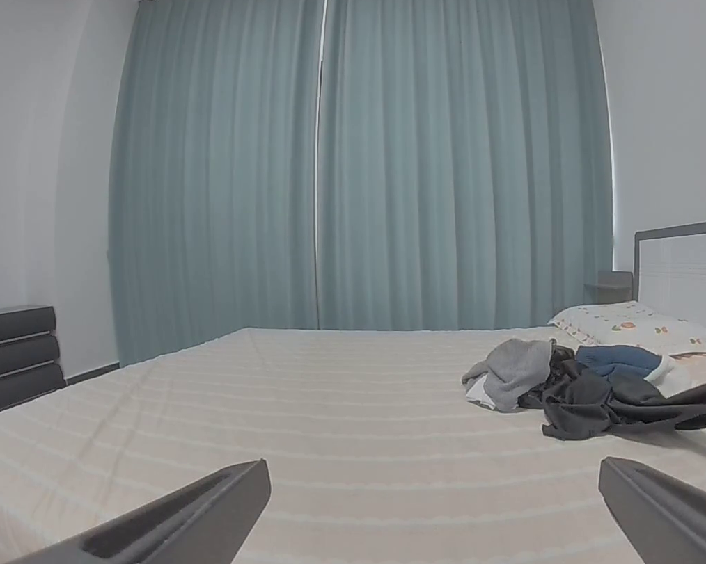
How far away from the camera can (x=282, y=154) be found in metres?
2.087

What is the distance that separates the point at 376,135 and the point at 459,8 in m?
0.969

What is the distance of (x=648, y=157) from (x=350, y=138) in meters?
1.562

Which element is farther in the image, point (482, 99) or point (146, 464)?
point (482, 99)

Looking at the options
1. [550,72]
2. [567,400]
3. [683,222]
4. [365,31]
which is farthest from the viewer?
[365,31]

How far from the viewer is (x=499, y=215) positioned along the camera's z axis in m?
1.818

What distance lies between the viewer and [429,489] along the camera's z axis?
1.472ft

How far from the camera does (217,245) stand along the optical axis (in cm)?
222.3

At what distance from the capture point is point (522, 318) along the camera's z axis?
1.812 m

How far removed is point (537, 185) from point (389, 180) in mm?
818

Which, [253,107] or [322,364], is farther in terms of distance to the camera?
[253,107]

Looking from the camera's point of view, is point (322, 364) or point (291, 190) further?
point (291, 190)

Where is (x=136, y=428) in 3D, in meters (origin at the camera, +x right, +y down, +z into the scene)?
(-0.453, 0.288, 0.670)

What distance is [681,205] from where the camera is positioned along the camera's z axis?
3.434ft

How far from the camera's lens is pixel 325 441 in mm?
622

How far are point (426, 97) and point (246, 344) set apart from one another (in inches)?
62.39

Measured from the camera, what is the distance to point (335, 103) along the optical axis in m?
1.997

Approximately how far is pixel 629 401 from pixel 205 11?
3.182 metres

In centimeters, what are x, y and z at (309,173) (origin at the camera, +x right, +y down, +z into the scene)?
(-26.0, -61.8, 205.3)

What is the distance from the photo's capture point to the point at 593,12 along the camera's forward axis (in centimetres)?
160.2

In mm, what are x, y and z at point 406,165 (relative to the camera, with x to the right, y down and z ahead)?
(281, -641, 1920)

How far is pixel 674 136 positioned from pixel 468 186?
104.7 centimetres

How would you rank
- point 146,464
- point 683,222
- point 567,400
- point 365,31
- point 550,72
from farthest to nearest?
1. point 365,31
2. point 550,72
3. point 683,222
4. point 567,400
5. point 146,464
